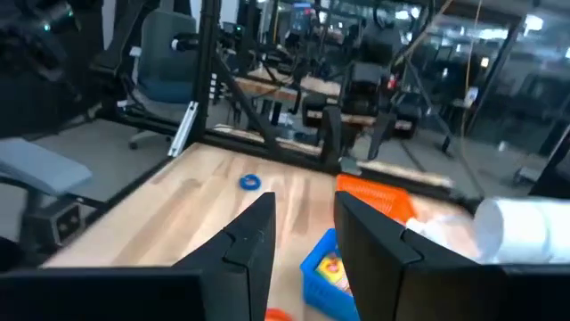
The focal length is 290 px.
How far to the left or right of where the gripper is pointing is the blue basket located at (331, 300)? Use millimeters. Positive means right.
Answer:
+46
How far off is the blue basket from whoever took this picture? Use millimeters.
Answer:
347
Vertically, in the gripper's view, how far is the blue basket from the jaws' center line? Use millimeters. Use signs: + is down.
Answer:
+224
